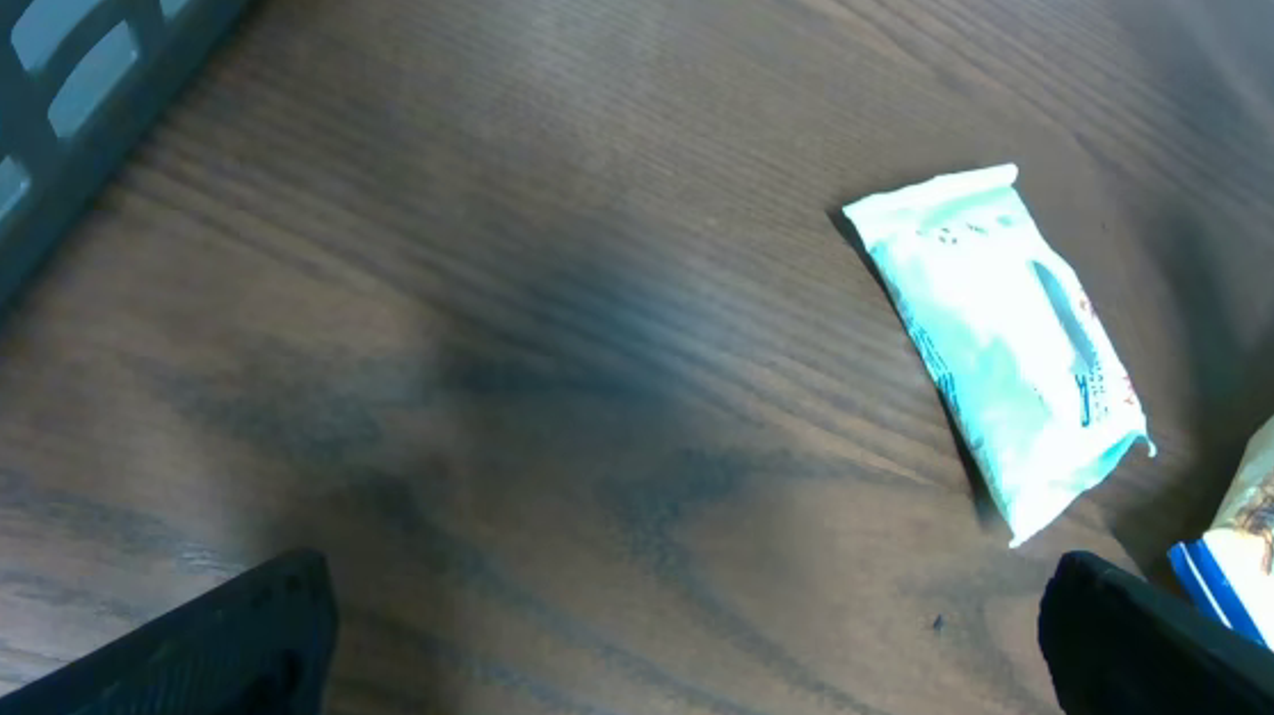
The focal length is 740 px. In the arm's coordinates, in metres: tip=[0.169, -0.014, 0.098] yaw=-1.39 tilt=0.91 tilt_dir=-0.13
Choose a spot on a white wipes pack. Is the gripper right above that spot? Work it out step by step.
White wipes pack: pixel (1005, 330)
Spot straight below the gripper: (526, 615)
Gap right in the picture: about 0.145 m
Gap up in the picture: about 0.089 m
Picture right, in the arm's axes = (cos(yaw), sin(yaw)) = (cos(-1.39), sin(-1.39)) = (0.180, -0.984)
Picture up, in the arm's axes = (-sin(yaw), cos(yaw)) = (0.984, 0.180)
Move = gap right * picture right + gap up * picture up = 0.145 * (0.180, -0.984) + 0.089 * (0.984, 0.180) = (0.114, -0.127) m
Target = tip + move = (0.169, -0.014) + (0.114, -0.127) = (0.283, -0.141) m
Length of the move = sqrt(0.114^2 + (-0.127)^2) = 0.171 m
Lined up (within 0.02 m)? 0.171 >= 0.02, so no
